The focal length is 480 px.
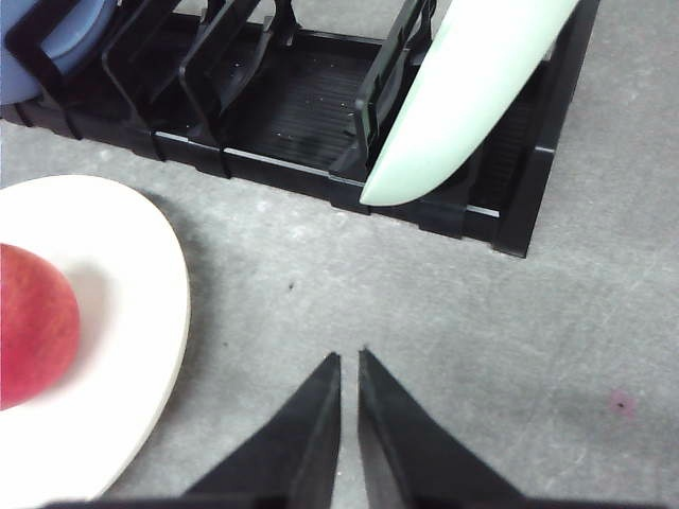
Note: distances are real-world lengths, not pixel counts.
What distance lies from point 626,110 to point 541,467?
7.70 inches

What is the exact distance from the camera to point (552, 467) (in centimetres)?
19.3

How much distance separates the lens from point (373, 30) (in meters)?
0.334

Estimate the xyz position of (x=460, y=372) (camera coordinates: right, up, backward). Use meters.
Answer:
(0.050, -0.054, -0.215)

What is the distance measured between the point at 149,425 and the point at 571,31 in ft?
0.795

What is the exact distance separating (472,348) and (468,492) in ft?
0.516

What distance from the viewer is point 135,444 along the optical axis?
0.672ft

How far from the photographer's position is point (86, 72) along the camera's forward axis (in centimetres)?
33.0

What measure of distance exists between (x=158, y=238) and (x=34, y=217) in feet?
0.306

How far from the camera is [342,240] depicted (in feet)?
0.847

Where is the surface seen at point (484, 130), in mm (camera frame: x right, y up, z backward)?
(42, 38, -148)

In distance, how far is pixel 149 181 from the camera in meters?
0.302

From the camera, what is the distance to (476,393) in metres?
0.210

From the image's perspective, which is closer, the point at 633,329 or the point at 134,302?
the point at 633,329

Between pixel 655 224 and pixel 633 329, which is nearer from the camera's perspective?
pixel 633 329

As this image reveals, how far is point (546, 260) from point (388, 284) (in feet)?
0.254

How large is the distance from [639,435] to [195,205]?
0.250 meters

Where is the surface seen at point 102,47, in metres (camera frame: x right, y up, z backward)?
(-0.175, 0.147, -0.343)

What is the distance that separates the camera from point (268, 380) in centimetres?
22.9

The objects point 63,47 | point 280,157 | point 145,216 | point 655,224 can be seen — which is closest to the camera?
point 655,224

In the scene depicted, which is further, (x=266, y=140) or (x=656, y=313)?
(x=266, y=140)

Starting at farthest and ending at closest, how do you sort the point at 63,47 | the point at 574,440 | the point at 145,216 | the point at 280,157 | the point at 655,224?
the point at 63,47 → the point at 280,157 → the point at 145,216 → the point at 655,224 → the point at 574,440

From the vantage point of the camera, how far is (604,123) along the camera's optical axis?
26.5 centimetres
